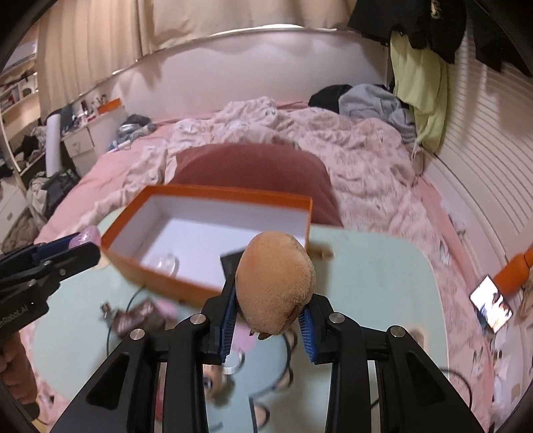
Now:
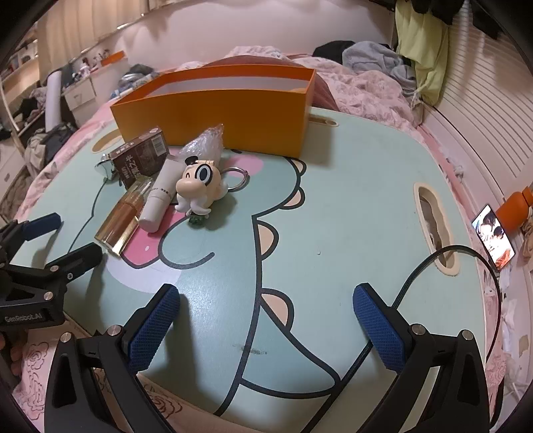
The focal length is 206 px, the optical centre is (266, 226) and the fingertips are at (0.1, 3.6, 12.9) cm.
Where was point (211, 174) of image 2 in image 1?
[212, 383]
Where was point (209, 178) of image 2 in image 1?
[210, 386]
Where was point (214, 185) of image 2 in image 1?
[215, 386]
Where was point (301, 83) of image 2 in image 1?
[299, 218]
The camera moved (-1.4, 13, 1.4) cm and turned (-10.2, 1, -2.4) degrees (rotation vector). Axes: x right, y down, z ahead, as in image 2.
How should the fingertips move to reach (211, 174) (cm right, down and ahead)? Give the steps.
In image 1: (212, 383)
Lens distortion: too large to triangulate
Estimated depth ~ 12.8 cm
Right of the camera ~ -3.6 cm
Down from the camera ~ -3.4 cm
Offset = (right, down, depth) - fingertips = (-3.6, -3.4, 12.8) - (0.1, 3.6, 12.9) = (-3.7, -7.0, -0.1) cm
Would closing now pinch that exact spot? no
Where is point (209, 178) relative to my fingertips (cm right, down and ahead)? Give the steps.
In image 1: (210, 386)
Lens distortion: too large to triangulate
Estimated depth ~ 12.6 cm
Right of the camera ~ -3.7 cm
Down from the camera ~ -3.1 cm
Offset = (right, down, depth) - fingertips = (-3.7, -3.1, 12.6) - (0.1, 3.6, 12.9) = (-3.8, -6.7, -0.3) cm
Would closing now pinch that exact spot? no
